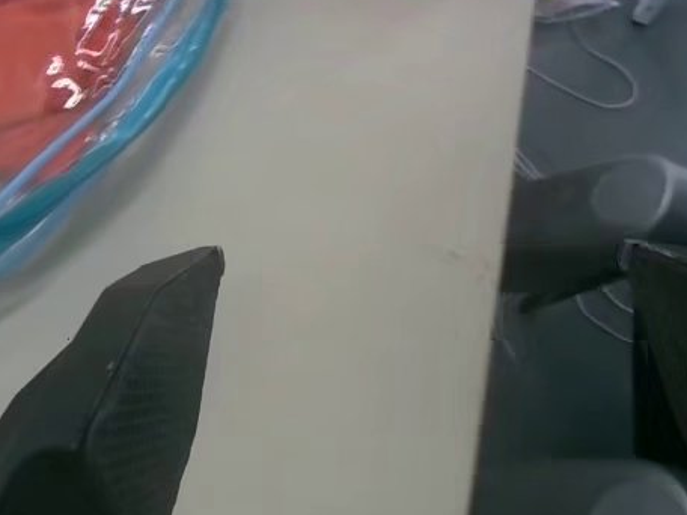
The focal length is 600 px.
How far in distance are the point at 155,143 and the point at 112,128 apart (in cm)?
2.0

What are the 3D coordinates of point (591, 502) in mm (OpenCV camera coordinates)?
(153, 151, 369)

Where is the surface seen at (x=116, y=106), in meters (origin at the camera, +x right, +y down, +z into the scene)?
(-0.099, -0.067, 0.259)

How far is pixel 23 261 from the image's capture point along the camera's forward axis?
23.4cm

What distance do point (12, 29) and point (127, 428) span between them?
27.0 cm

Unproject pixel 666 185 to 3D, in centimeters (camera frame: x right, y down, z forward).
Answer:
(22.5, -5.0, 40.3)

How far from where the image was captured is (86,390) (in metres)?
0.062

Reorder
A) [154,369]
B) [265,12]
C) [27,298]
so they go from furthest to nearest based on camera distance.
[265,12]
[27,298]
[154,369]

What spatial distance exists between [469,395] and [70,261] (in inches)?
6.54

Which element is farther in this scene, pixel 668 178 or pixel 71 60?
pixel 668 178

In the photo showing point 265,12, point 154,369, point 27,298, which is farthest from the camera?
point 265,12

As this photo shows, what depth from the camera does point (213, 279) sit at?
0.096 metres

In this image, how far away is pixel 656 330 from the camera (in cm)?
9.2

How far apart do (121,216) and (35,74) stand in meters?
0.077

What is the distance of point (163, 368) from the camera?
0.073m

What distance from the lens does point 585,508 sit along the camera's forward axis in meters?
0.369

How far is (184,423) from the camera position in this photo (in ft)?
0.261

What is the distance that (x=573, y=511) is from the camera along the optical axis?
1.237ft

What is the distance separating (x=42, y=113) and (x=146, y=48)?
0.054 m

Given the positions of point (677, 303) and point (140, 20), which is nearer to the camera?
point (677, 303)

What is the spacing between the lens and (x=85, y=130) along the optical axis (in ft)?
0.817

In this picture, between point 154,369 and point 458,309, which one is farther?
point 458,309

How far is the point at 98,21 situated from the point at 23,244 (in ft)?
0.369
